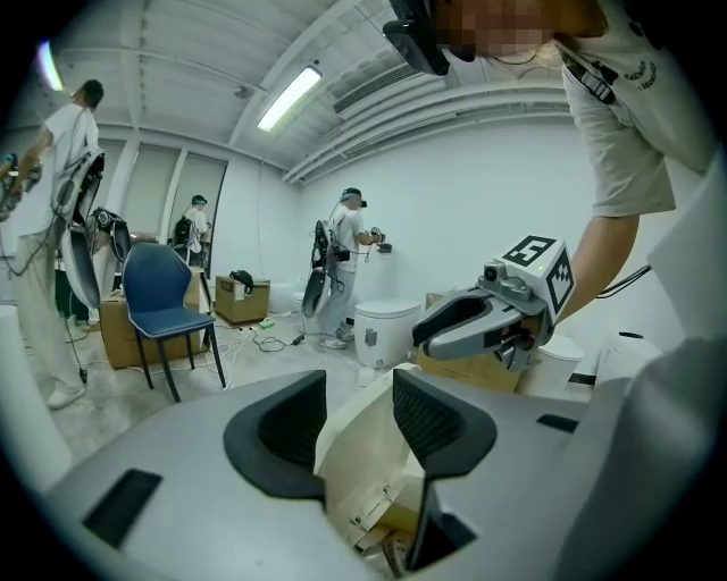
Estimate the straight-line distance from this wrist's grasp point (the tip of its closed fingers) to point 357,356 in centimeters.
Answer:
148.0

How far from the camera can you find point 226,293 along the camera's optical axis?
1781mm

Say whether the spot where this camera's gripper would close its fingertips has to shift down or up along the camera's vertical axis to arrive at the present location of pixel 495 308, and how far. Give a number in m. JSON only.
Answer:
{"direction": "up", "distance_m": 0.032}

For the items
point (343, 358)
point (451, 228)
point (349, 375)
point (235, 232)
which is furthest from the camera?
point (235, 232)

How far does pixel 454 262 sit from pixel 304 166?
3.018 meters

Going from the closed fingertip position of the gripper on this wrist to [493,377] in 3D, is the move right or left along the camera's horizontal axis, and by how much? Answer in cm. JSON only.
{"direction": "right", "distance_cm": 66.4}

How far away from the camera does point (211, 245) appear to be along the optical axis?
230.5cm

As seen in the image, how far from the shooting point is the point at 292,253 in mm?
3472

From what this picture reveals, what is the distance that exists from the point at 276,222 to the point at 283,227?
0.553 feet

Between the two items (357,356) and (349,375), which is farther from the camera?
(357,356)

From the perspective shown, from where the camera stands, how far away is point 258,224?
9.372 ft

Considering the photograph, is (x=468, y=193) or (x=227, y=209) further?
(x=227, y=209)

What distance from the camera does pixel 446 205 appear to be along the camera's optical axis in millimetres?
1672

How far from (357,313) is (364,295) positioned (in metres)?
1.040

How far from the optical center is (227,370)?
3.124 feet

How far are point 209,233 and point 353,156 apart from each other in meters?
2.696

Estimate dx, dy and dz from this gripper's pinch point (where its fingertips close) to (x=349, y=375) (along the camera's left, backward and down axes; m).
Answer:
(0.099, -1.074, 0.585)

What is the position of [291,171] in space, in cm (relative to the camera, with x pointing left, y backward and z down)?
(133.1, -276.7, -221.2)

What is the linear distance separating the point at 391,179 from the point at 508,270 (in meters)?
2.382

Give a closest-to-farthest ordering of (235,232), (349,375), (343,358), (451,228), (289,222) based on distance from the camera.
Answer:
(349,375)
(343,358)
(451,228)
(235,232)
(289,222)

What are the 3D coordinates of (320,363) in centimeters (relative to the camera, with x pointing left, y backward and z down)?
(32.6, -129.3, 60.5)

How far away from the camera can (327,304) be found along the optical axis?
5.234 feet

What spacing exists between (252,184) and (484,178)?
3.624 m

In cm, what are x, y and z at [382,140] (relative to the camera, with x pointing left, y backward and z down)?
(-29.8, -203.4, -215.5)

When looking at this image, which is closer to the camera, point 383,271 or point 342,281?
point 342,281

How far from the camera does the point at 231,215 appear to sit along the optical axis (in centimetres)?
245.3

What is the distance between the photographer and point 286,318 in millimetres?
2356
